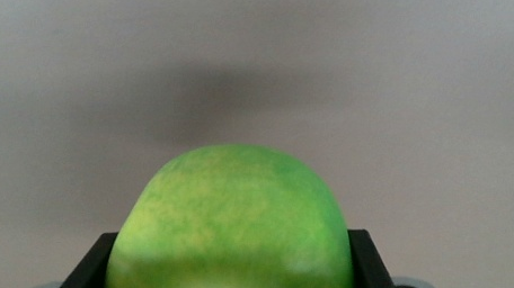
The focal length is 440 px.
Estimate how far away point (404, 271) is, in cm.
39.8
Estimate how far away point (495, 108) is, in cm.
34.0
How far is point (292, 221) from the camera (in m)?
0.120
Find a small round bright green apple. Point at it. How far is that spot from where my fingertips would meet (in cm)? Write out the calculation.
Where the fingertips would meet: at (235, 243), depth ~ 16.4 cm
Small round bright green apple: at (230, 260), depth ~ 11.3 cm
Ahead = object depth - fingertip depth = 11.3 - 16.4 = -5.1 cm
Right of the fingertips ~ 0.2 cm
Down from the fingertips ~ -1.4 cm
Straight-line distance = sqrt(ahead**2 + right**2 + down**2) = sqrt((-5.1)**2 + 0.2**2 + (-1.4)**2) = 5.3 cm
